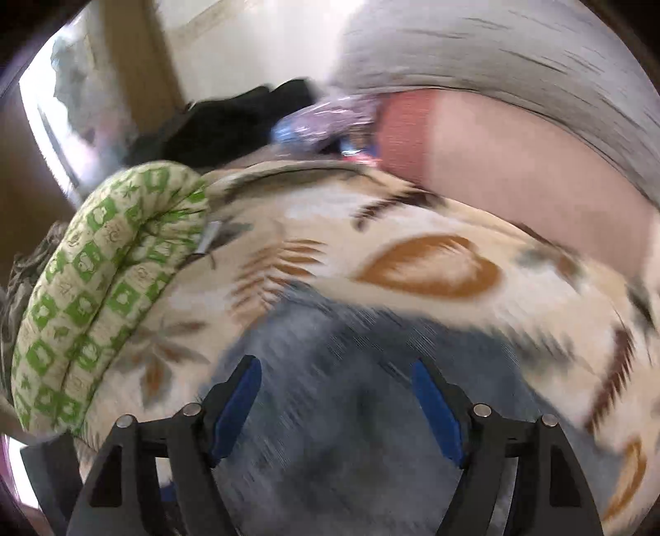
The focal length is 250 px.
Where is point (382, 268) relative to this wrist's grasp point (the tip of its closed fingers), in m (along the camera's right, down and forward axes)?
(0.054, -0.061, 0.155)

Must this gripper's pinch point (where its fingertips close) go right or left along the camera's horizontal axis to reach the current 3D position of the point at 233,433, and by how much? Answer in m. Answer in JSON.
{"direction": "left", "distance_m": 0.035}

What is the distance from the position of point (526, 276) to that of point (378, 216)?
218 millimetres

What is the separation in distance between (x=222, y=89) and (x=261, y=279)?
0.887 metres

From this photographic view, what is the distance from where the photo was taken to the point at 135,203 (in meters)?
0.230

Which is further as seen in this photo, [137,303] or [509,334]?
[137,303]

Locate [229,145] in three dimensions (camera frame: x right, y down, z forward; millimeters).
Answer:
(-216, -301, 433)

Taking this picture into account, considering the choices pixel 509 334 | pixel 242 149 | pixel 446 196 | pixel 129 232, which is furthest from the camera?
pixel 242 149

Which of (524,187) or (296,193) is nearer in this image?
(524,187)

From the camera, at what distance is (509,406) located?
0.478 feet

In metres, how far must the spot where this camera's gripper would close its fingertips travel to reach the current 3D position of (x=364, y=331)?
0.080

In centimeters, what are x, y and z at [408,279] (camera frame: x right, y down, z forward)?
(8.2, -1.2, 27.0)

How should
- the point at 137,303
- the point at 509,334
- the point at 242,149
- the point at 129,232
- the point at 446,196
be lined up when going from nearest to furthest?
the point at 509,334 < the point at 129,232 < the point at 137,303 < the point at 446,196 < the point at 242,149

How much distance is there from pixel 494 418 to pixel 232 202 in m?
0.428

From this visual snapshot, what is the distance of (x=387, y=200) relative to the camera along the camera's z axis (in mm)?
356

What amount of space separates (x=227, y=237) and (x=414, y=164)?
0.980 ft

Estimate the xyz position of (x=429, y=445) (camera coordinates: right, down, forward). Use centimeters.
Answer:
(7.0, 11.4, 15.2)

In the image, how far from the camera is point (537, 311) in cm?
22.0

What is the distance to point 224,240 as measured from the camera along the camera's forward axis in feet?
1.101

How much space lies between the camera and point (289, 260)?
0.305 meters

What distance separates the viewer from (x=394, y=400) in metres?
0.172

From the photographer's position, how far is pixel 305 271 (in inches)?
11.53

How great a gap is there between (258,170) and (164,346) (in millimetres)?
287

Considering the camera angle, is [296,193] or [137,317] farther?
[296,193]

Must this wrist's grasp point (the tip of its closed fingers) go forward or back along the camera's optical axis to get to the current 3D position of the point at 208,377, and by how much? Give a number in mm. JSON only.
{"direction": "forward", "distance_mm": 93}

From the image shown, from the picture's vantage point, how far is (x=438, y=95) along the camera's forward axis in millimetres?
268

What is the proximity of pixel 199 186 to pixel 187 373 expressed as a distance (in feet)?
0.847
